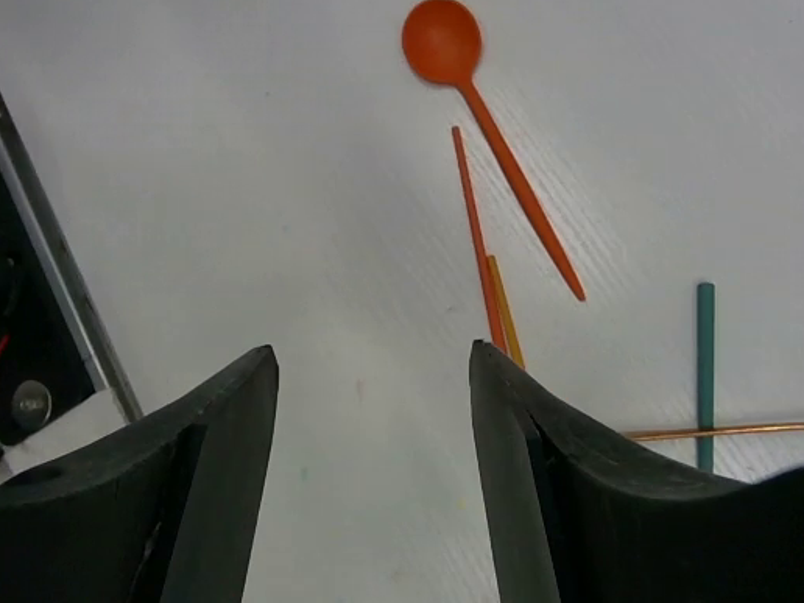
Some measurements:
After a left-right flip of the image, is the teal stick at column 705, row 292 to the right or left of the orange spoon at column 441, row 38? Answer in JSON. -> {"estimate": "left"}
If crop_x is updated from the teal stick at column 705, row 292's center x to the orange spoon at column 441, row 38's center x, does the crop move toward the left or right? Answer in JSON. -> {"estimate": "left"}
